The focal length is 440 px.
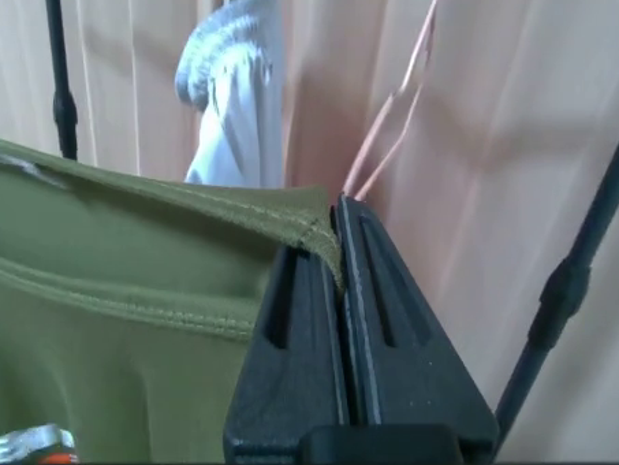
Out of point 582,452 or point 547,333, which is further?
point 582,452

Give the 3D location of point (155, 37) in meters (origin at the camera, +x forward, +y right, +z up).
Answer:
(0.681, -0.241, 0.305)

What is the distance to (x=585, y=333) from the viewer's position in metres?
0.582

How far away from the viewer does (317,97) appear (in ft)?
2.031

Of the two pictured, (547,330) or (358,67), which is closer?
(547,330)

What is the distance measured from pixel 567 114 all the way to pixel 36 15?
0.861 meters

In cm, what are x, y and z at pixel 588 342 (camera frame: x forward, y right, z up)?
(58.5, 36.7, -14.5)

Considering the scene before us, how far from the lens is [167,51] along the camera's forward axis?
0.682 m

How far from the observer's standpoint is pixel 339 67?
0.586m

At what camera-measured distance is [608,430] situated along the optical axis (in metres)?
0.622

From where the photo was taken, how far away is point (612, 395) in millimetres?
599

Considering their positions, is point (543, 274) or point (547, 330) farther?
point (543, 274)

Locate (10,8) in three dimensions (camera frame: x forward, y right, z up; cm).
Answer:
(78.1, -54.6, 40.8)

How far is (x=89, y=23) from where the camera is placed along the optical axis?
710 millimetres

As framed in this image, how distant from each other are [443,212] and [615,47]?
26.3 centimetres

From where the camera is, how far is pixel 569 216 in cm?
53.7

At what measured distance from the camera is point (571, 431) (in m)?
0.646

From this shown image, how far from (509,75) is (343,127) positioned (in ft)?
0.715

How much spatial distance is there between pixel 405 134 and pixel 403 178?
0.062 m

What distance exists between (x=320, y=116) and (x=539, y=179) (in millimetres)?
297

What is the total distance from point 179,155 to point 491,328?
0.585 meters
